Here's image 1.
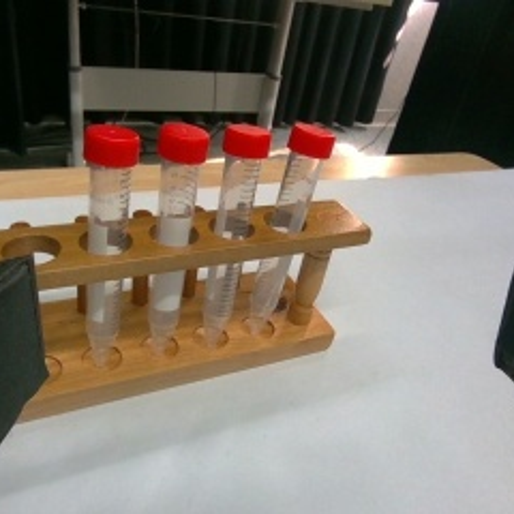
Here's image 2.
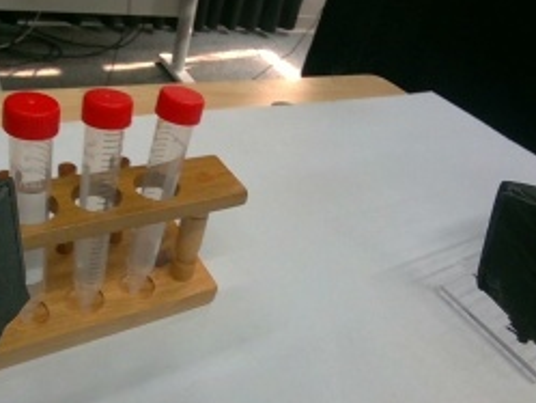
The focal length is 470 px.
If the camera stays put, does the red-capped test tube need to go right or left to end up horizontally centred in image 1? Right
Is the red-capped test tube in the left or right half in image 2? Left
